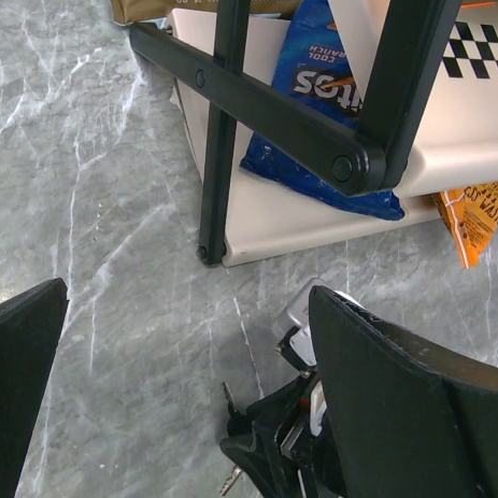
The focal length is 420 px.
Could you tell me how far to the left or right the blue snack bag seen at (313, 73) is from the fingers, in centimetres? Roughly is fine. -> Maybe 11 cm right.
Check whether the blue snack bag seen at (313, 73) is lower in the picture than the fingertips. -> No.
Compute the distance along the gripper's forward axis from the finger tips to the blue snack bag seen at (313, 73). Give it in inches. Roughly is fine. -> Around 12 in forward.
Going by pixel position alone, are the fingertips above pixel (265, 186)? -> No.
